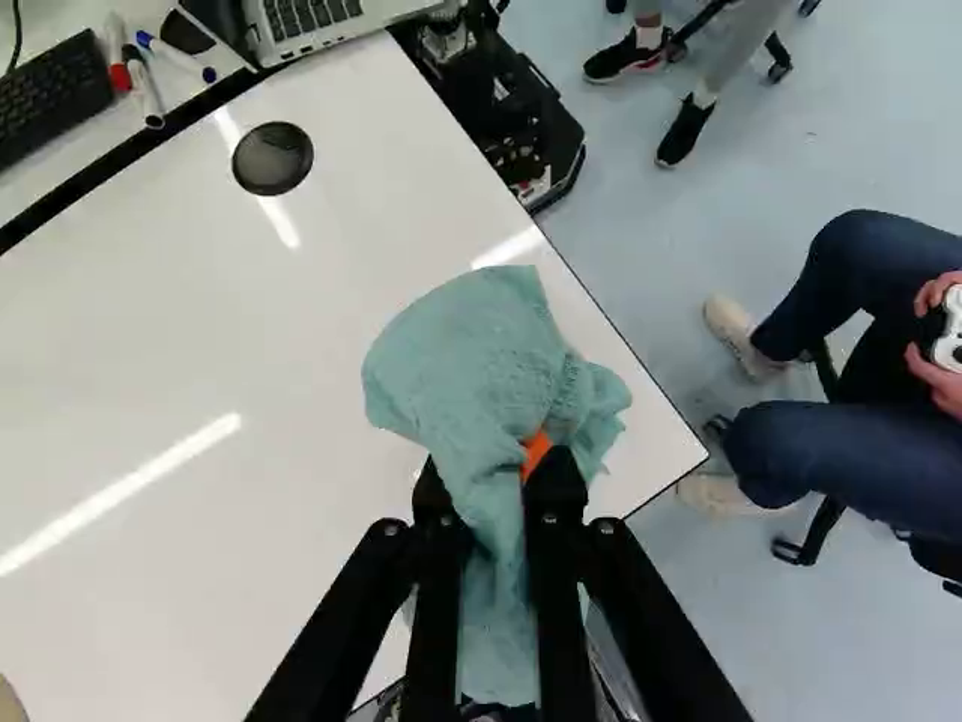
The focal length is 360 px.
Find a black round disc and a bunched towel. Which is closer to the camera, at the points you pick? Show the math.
Black round disc: pixel (272, 160), depth ≈ 38.3 cm
Bunched towel: pixel (478, 361), depth ≈ 12.2 cm
Compare the depths: 12.2 < 38.3
Closer to the camera: bunched towel
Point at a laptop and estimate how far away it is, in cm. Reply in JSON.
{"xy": [308, 20], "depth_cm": 38.7}
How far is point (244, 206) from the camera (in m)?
0.378
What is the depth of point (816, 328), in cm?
81.6
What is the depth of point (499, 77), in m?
1.136
